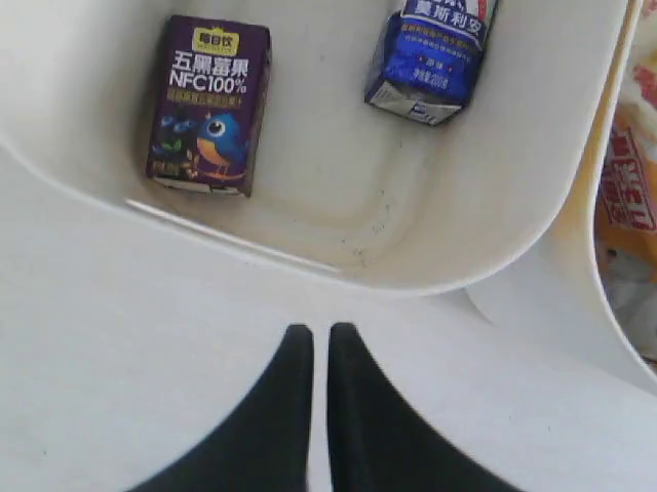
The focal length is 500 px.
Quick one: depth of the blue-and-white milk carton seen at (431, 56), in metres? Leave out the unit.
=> 0.24
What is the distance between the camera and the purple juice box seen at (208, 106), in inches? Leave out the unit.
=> 9
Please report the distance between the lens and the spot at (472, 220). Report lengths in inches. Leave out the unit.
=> 7
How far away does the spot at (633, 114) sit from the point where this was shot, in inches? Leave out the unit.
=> 7
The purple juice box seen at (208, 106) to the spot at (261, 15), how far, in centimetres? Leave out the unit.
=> 8
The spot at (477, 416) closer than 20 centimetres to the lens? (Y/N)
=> N.
